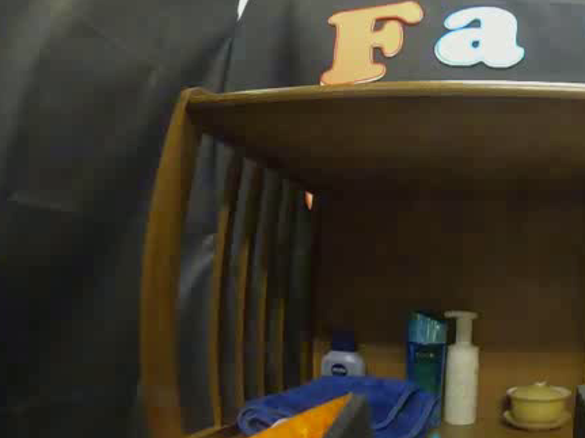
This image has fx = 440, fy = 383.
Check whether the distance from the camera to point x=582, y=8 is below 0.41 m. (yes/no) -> no
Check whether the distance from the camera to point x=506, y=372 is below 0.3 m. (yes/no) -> no
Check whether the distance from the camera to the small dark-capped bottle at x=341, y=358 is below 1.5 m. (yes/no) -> yes
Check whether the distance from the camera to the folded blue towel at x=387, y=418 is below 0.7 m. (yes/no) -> yes
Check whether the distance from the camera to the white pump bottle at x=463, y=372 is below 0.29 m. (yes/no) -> no
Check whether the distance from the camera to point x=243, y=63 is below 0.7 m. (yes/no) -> no
